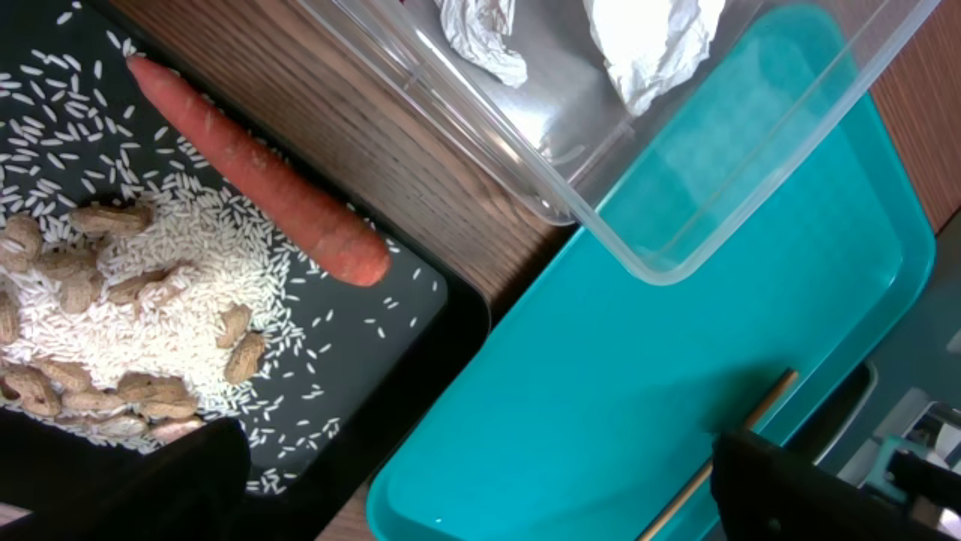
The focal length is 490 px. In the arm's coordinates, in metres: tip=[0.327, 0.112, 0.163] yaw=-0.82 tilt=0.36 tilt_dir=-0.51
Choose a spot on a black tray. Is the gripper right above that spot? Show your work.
Black tray: at (57, 460)
Spot straight below the gripper: (373, 243)
Offset right in the image ≈ -0.149 m
Offset up in the image ≈ -0.099 m
Image right, in the arm's axes = (cos(yaw), sin(yaw)) = (cos(-0.82), sin(-0.82)) = (0.682, -0.731)
Image up, in the arm's axes = (-sin(yaw), cos(yaw)) = (0.731, 0.682)
Move = offset right × image right + offset up × image up = -0.149 × (0.682, -0.731) + (-0.099) × (0.731, 0.682) = (-0.174, 0.041) m
New position = tip + move = (0.327, 0.112) + (-0.174, 0.041) = (0.153, 0.153) m
Distance to move = √((-0.174)² + 0.041²) = 0.179 m
Lined up (within 0.02 m)? 0.179 ≥ 0.02, so no
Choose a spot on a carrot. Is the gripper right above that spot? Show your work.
Carrot: at (311, 217)
Spot straight below the gripper: (373, 243)
Offset right in the image ≈ -0.025 m
Offset up in the image ≈ 0.014 m
Image right, in the arm's axes = (cos(yaw), sin(yaw)) = (cos(-0.82), sin(-0.82)) = (0.682, -0.731)
Image up, in the arm's axes = (-sin(yaw), cos(yaw)) = (0.731, 0.682)
Move = offset right × image right + offset up × image up = -0.025 × (0.682, -0.731) + 0.014 × (0.731, 0.682) = (-0.007, 0.028) m
New position = tip + move = (0.327, 0.112) + (-0.007, 0.028) = (0.320, 0.140) m
Distance to move = √((-0.007)² + 0.028²) = 0.029 m
Lined up (within 0.02 m)? 0.029 ≥ 0.02, so no
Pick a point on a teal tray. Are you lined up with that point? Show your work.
Teal tray: at (622, 367)
Spot straight below the gripper: (373, 243)
Offset right in the image ≈ 0.165 m
Offset up in the image ≈ -0.110 m
Image right, in the arm's axes = (cos(yaw), sin(yaw)) = (cos(-0.82), sin(-0.82)) = (0.682, -0.731)
Image up, in the arm's axes = (-sin(yaw), cos(yaw)) = (0.731, 0.682)
Move = offset right × image right + offset up × image up = 0.165 × (0.682, -0.731) + (-0.110) × (0.731, 0.682) = (0.032, -0.196) m
New position = tip + move = (0.327, 0.112) + (0.032, -0.196) = (0.359, -0.084) m
Distance to move = √(0.032² + (-0.196)²) = 0.199 m
Lined up (within 0.02 m)? 0.199 ≥ 0.02, so no
